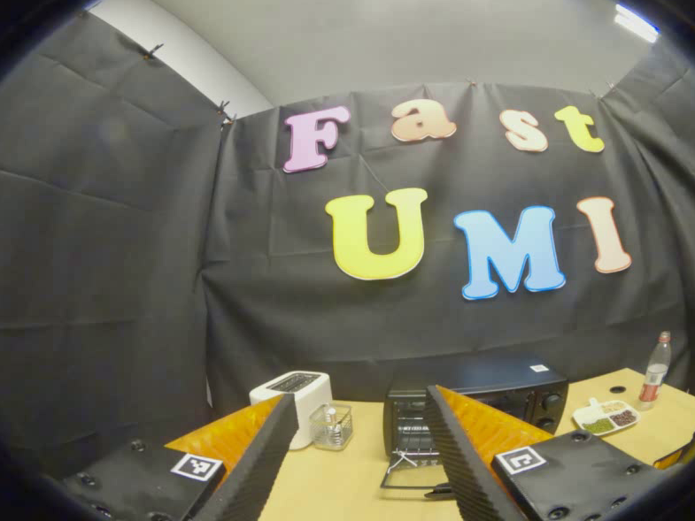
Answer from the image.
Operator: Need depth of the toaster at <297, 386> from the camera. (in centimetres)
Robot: 59.7cm
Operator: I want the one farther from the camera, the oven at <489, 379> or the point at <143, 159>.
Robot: the point at <143, 159>
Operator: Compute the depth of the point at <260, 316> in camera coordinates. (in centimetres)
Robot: 94.3cm
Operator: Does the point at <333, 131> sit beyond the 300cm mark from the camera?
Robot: no
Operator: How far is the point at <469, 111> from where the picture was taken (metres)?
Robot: 0.996m
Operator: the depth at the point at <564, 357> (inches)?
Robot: 26.3in
